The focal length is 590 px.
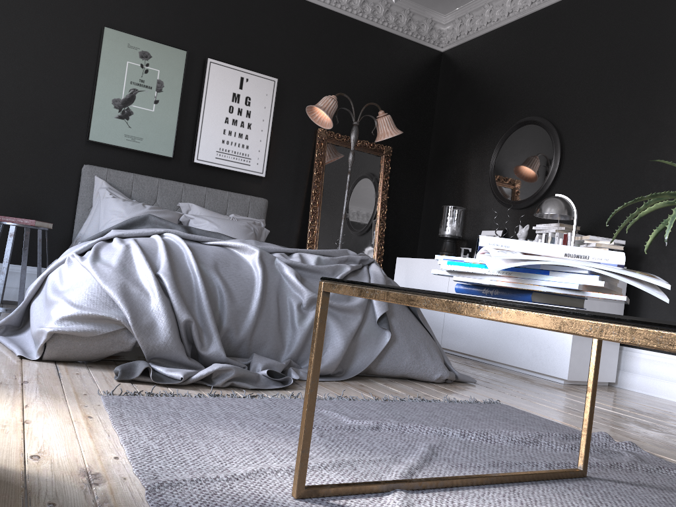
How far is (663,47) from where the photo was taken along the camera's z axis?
4.68 metres

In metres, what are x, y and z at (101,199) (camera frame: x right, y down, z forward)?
(-2.07, -0.58, 5.13)

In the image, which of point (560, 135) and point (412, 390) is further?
point (560, 135)

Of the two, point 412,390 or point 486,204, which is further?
point 486,204

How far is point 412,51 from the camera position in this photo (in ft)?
23.1

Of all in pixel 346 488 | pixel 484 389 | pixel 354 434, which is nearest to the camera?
pixel 346 488

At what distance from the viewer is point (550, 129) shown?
5.52 meters

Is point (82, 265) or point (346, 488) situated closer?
point (346, 488)

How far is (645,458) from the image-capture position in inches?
92.9

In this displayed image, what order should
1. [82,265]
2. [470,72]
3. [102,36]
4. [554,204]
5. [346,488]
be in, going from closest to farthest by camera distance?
[346,488], [82,265], [554,204], [102,36], [470,72]

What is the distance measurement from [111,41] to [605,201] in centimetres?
463

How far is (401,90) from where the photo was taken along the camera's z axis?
700cm

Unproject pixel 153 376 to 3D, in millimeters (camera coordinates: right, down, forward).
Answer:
(-819, 494, 2597)

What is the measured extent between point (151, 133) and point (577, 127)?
397cm

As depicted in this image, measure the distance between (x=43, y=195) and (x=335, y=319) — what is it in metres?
3.31

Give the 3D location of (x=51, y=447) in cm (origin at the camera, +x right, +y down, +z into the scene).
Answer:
(-79, 51, 162)

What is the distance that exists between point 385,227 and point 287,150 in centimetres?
145

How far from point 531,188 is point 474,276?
480cm

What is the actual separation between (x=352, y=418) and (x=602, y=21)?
4.62m

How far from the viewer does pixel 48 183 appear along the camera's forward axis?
17.2 ft

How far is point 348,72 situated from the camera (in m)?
6.65

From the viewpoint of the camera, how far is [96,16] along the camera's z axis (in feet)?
17.6

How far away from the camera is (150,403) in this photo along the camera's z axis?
7.30 ft
